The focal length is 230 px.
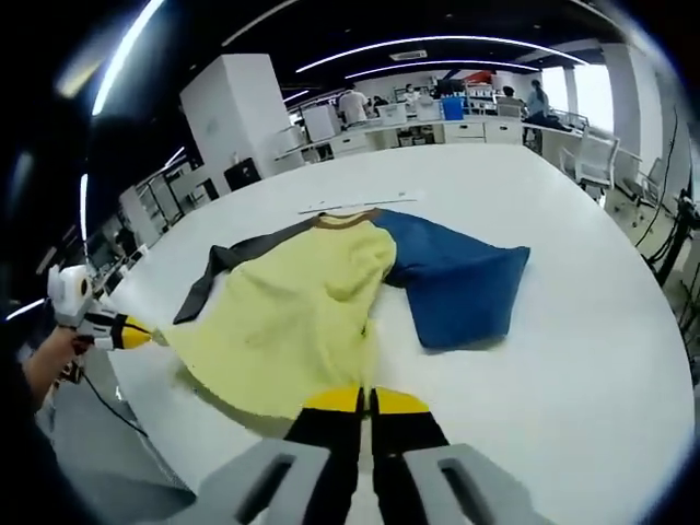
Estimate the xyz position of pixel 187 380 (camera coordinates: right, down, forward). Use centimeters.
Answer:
(-24.4, 13.8, 23.0)

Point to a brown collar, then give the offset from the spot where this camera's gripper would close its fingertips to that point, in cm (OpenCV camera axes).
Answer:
[345,218], offset (-4.6, -17.7, 31.1)

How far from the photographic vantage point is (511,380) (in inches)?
6.04

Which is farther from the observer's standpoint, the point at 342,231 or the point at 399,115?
the point at 399,115

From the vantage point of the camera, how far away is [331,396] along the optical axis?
8.9 cm

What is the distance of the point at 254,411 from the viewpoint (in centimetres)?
16.7

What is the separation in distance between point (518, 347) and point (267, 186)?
1121mm

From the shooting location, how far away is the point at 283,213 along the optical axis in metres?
0.58

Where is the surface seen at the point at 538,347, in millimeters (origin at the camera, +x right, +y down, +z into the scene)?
(165, 63, 164)

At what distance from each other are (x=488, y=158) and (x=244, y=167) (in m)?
2.61

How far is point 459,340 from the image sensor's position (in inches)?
7.58

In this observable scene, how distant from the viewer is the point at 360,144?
2038 mm

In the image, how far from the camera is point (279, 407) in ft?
0.53

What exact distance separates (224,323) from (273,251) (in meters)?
0.18

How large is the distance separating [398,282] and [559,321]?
0.636 feet

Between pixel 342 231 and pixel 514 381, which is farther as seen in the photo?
pixel 342 231

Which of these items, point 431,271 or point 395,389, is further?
point 431,271

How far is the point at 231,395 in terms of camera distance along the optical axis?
175mm

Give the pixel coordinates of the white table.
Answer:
[580, 328]
